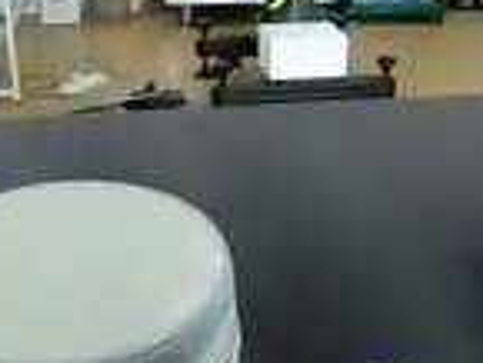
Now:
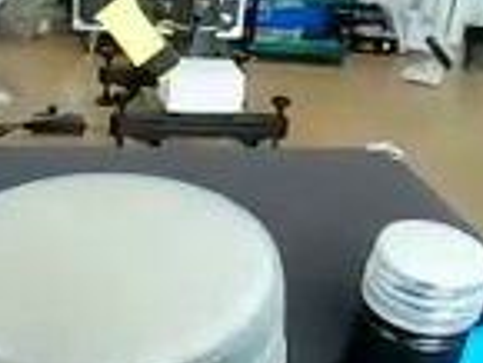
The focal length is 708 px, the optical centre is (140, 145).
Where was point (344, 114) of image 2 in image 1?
[450, 73]
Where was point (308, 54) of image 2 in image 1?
[408, 14]
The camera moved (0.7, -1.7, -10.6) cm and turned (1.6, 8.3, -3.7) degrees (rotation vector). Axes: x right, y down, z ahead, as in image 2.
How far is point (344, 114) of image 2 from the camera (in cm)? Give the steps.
In image 1: (450, 73)
Lens distortion: too large to triangulate
Estimated depth: about 320.1 cm
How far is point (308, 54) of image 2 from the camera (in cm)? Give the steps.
In image 1: (408, 14)
Lens distortion: too large to triangulate
Estimated depth: about 403.9 cm
